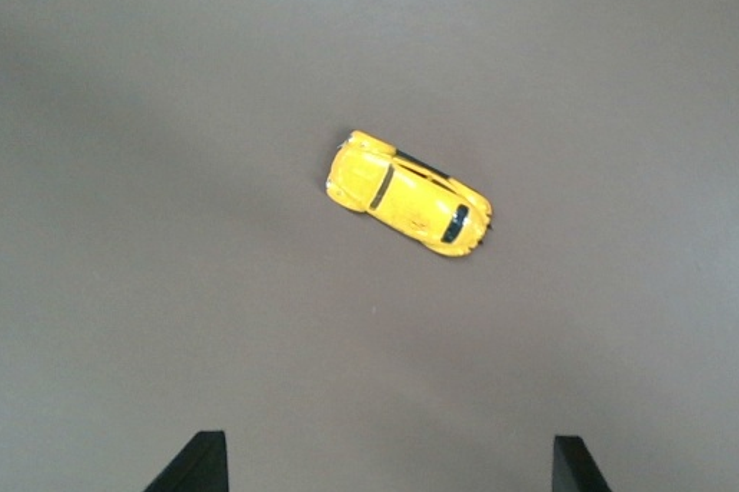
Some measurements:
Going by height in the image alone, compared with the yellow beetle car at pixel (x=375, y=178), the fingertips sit lower.
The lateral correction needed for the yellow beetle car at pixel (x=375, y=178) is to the left.
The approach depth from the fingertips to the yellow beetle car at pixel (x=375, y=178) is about 17.8 centimeters.
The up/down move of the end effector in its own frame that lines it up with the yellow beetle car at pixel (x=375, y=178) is 7.9 centimeters up.
